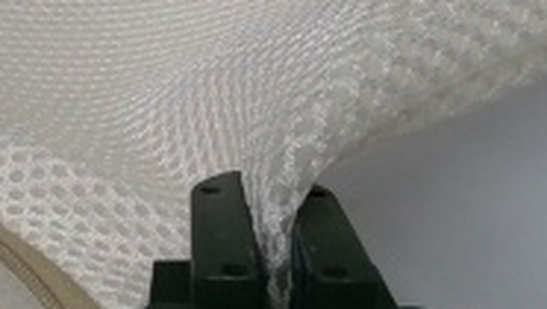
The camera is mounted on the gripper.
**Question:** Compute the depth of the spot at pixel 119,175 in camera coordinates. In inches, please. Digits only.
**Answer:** 5.6

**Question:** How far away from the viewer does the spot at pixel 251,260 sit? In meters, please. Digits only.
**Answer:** 0.081

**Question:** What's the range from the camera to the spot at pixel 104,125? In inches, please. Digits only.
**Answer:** 6.8

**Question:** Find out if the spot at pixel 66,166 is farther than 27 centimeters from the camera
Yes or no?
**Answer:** No

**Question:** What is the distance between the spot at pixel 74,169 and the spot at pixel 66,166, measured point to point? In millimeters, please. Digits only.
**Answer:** 2

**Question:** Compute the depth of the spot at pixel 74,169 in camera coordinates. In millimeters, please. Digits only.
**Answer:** 131

